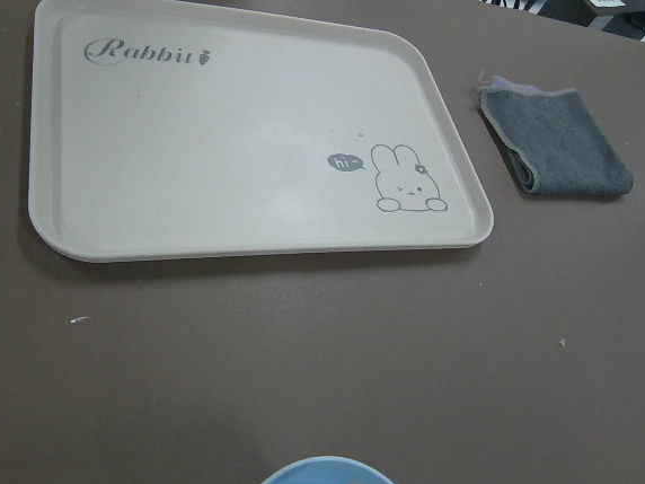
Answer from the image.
Operator: I want the one farther from the camera, point (64, 289) or point (300, 255).
Robot: Point (300, 255) sits farther back.
Operator: I need to know: is point (556, 139) over 0.8 m from the camera? Answer yes or no.
Robot: No.
Operator: Can you see whether point (471, 184) or point (280, 198) is farther from the camera?
Robot: That's point (471, 184).
Operator: Assess if point (633, 12) is at a larger distance from the camera than point (526, 107). Answer yes or no.
Robot: Yes.
Operator: How far apart are point (556, 139) and point (471, 184) in real space, point to point? No need to be exact.
Robot: Around 0.12 m.
